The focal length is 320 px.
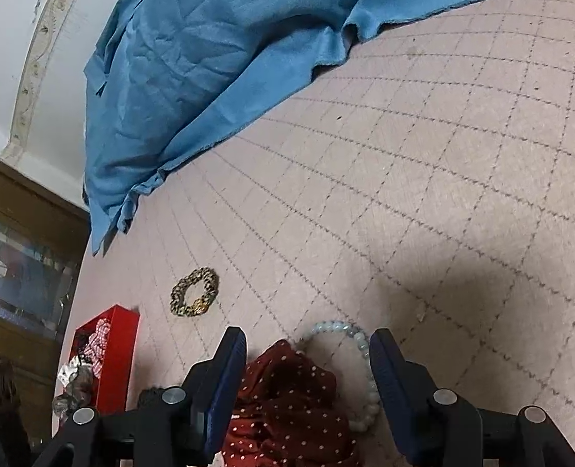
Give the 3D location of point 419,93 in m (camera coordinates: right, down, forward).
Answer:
(0.094, -0.104, 0.201)

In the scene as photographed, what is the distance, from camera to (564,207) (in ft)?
0.332

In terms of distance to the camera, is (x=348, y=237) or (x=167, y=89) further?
(x=167, y=89)

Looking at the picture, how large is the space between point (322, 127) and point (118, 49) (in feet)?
1.924

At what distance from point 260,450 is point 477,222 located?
0.485 ft

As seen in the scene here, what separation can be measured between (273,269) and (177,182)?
33.2cm

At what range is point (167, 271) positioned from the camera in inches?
14.00

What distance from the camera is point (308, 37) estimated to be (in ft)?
1.151

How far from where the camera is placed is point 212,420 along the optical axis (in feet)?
0.225

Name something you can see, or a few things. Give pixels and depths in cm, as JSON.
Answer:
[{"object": "red scrunchie", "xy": [295, 427], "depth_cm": 11.5}]

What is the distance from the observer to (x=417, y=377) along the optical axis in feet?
0.265

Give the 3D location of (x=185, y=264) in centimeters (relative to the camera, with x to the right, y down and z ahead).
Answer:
(-11.1, 3.2, 33.0)

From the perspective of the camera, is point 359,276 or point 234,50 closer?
point 359,276

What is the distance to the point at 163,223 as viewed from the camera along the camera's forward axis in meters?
0.441

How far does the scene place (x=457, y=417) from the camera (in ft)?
0.199

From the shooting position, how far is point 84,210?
47.69 inches

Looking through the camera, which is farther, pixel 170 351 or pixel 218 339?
pixel 170 351

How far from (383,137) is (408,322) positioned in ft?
0.428
